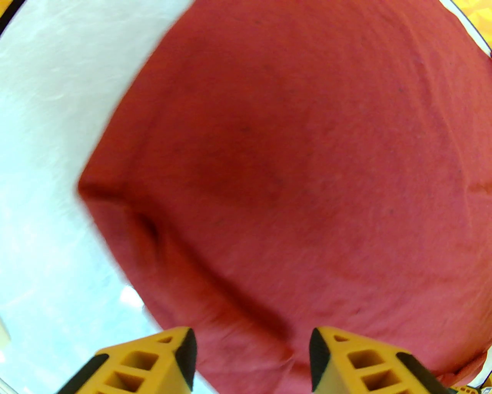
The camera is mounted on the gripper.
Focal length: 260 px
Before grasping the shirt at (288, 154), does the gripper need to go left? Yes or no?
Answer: No
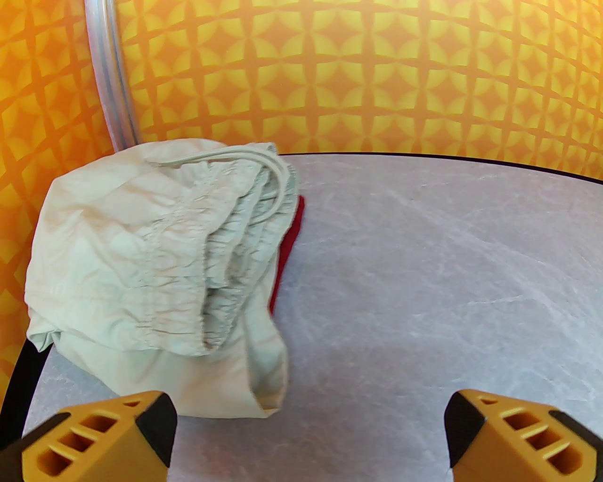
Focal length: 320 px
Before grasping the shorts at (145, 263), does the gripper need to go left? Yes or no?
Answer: Yes
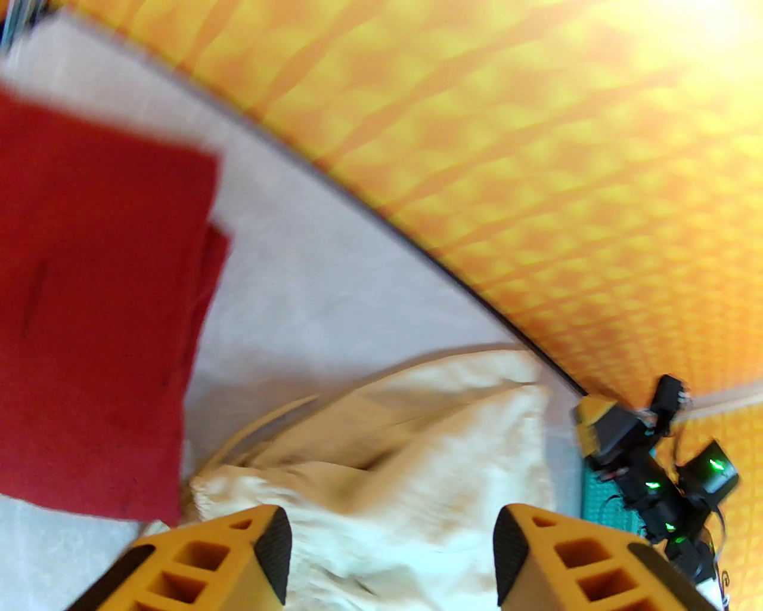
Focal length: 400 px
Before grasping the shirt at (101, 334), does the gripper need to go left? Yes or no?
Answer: Yes
